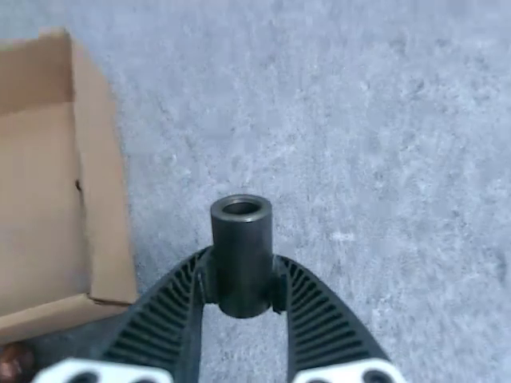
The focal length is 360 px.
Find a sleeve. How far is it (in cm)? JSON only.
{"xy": [240, 234], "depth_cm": 10.8}
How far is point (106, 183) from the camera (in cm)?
19.3
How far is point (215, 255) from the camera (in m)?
0.12
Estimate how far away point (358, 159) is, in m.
0.21
